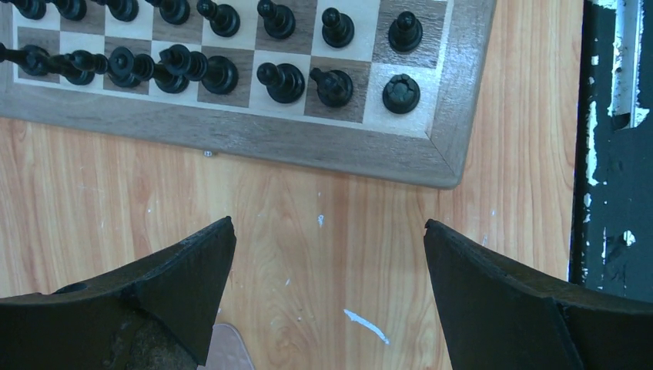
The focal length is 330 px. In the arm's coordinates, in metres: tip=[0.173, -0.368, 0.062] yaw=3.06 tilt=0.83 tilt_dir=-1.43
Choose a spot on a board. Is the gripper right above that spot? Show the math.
Board: at (354, 139)
Spot straight below the gripper: (349, 210)
Error right in the picture ≈ 0.007 m
Error up in the picture ≈ 0.041 m
Picture right, in the arm's axes = (cos(yaw), sin(yaw)) = (cos(3.06), sin(3.06)) = (-0.997, 0.082)
Picture up, in the arm's axes = (-sin(yaw), cos(yaw)) = (-0.082, -0.997)
Move = error right × picture right + error up × picture up = 0.007 × (-0.997, 0.082) + 0.041 × (-0.082, -0.997) = (-0.010, -0.040) m
Goal = tip + move = (0.173, -0.368) + (-0.010, -0.040) = (0.163, -0.408) m
Length of the move = √((-0.010)² + (-0.040)²) = 0.041 m
Lined up (within 0.02 m)? 0.041 ≥ 0.02, so no
